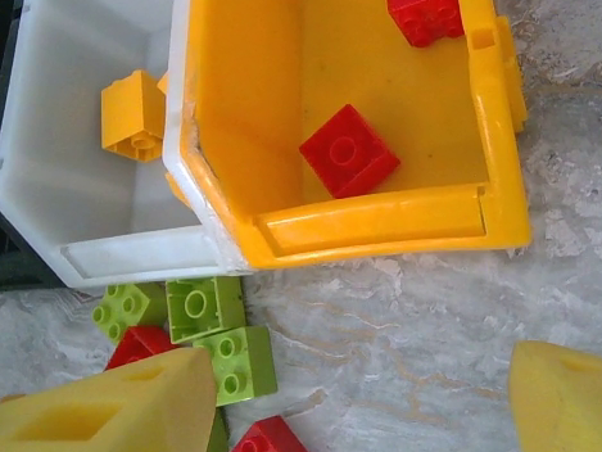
Could the gripper sweep through the whole left half of the photo and hit the green brick at column 204, row 306?
yes

Pushing the white bin at column 104, row 14 from its right side in the image, would it travel toward the edge or the middle of the photo?
the edge

